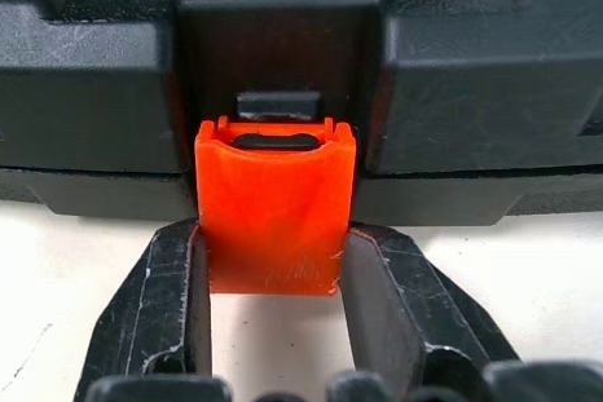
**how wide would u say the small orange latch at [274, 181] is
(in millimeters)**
That'd be about 29 millimeters.

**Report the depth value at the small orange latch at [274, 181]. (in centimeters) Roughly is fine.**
Its depth is about 9 centimeters.

